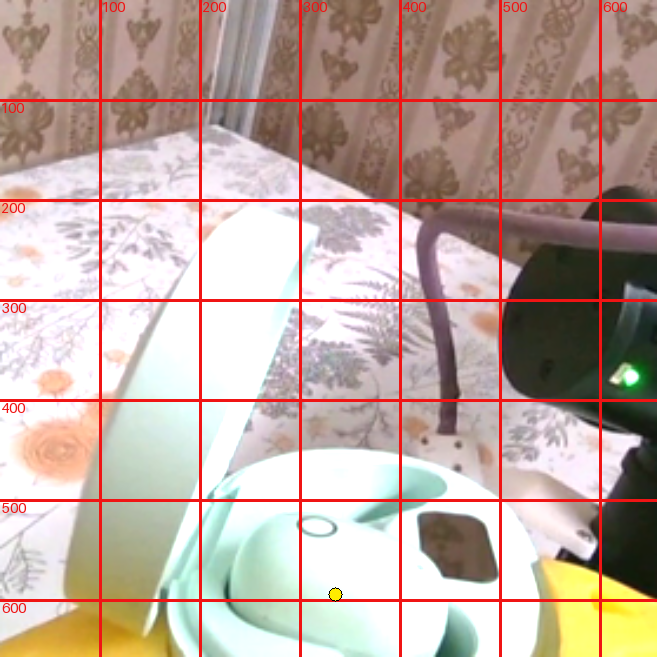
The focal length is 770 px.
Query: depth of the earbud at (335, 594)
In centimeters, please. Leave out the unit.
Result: 7
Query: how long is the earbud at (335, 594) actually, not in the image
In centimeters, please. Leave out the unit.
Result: 2
